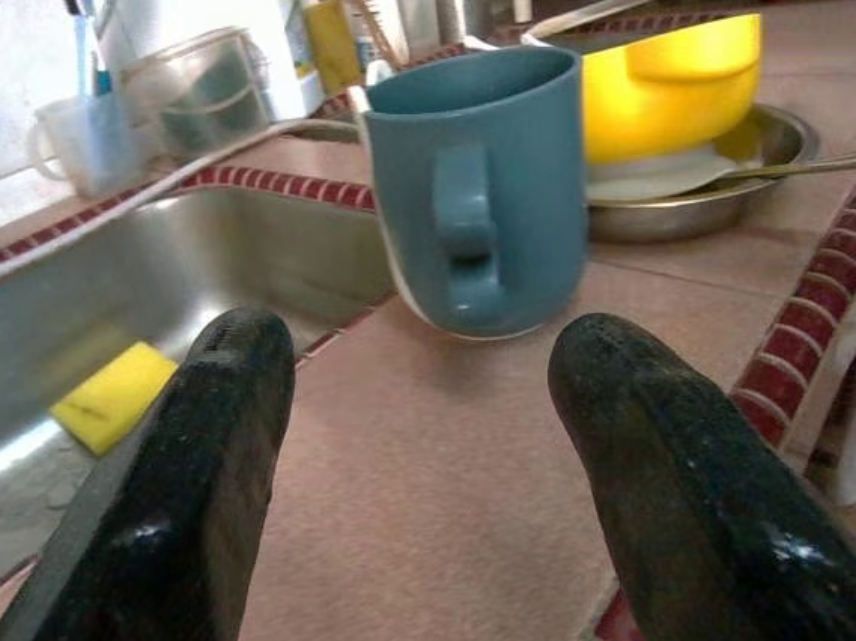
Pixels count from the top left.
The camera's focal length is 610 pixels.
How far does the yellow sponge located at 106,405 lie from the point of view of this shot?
The depth is 493mm.

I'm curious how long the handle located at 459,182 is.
54mm, roughly.

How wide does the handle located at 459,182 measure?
Close to 16mm.

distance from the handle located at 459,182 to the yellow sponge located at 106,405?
Somewhere around 416mm.

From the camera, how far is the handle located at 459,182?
Maybe 181mm.

